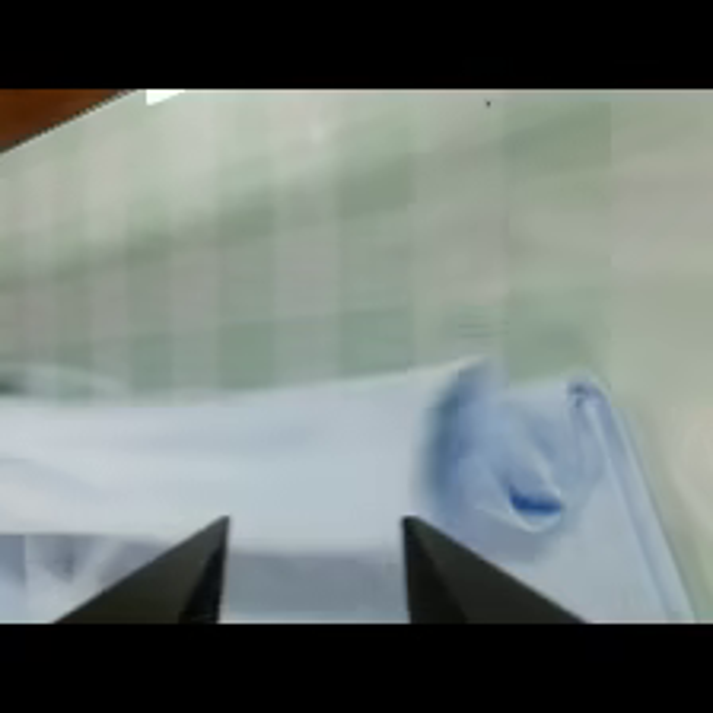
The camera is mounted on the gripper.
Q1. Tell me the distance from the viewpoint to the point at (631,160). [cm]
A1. 23.7 centimetres

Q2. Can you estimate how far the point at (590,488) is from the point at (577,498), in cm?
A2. 0.6 centimetres

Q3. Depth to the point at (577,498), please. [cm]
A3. 25.2 centimetres

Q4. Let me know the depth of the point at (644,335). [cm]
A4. 23.7 centimetres

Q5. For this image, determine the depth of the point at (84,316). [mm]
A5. 447 millimetres

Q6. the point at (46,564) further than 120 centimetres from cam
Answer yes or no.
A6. no

